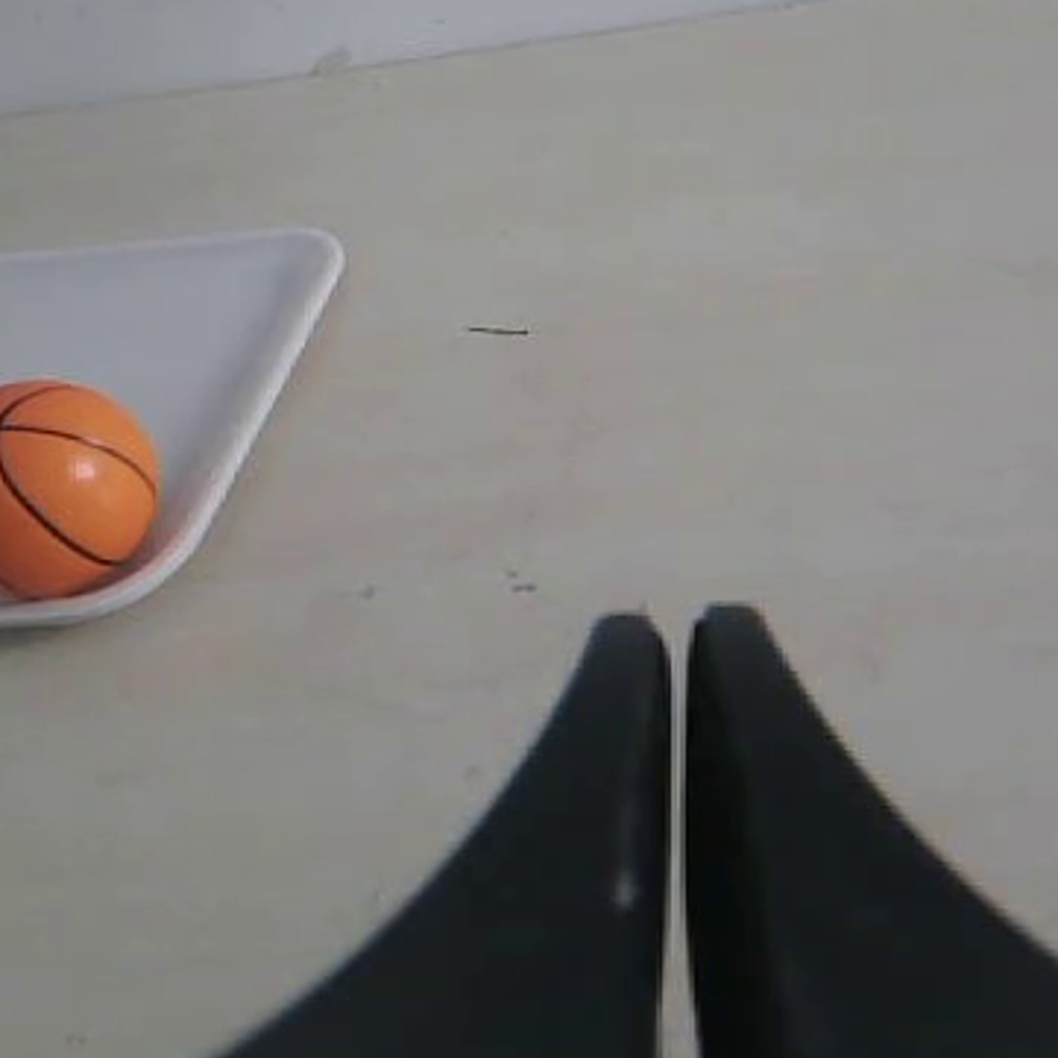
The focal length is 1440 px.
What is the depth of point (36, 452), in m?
0.378
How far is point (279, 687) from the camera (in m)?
0.369
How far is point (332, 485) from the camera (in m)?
0.432
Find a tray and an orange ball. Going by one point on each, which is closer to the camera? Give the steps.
Tray: pixel (189, 329), depth ≈ 51.4 cm
Orange ball: pixel (39, 493), depth ≈ 37.6 cm
Compare the depths: 37.6 < 51.4
Closer to the camera: orange ball
